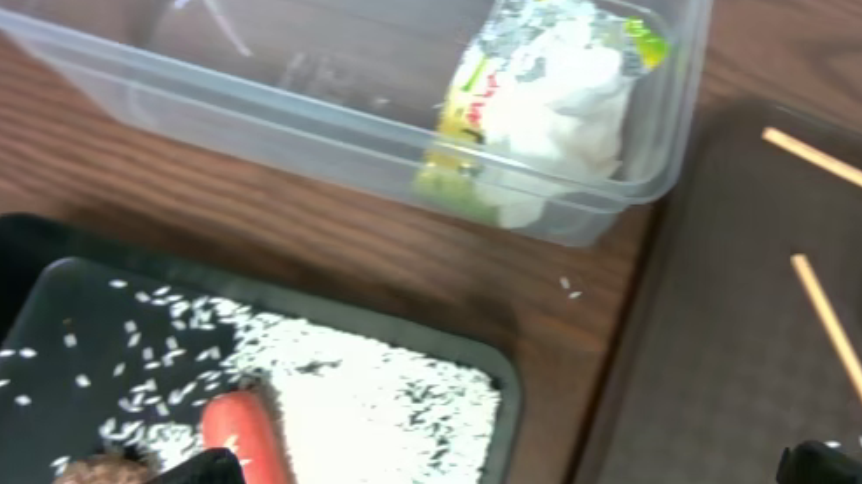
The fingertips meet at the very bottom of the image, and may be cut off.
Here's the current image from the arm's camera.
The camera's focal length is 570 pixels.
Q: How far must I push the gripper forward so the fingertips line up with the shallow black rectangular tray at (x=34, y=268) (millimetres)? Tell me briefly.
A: Approximately 189 millimeters.
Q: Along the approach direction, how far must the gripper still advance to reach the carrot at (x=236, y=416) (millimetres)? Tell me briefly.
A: Looks like 132 millimeters.
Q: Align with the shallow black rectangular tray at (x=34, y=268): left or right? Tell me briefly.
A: My answer: left.
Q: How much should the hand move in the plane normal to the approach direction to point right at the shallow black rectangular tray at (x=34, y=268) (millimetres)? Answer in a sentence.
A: It's 246 millimeters left and 51 millimeters down.
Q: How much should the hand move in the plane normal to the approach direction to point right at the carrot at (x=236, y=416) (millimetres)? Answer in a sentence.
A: Move the gripper 126 millimeters left and 99 millimeters down.
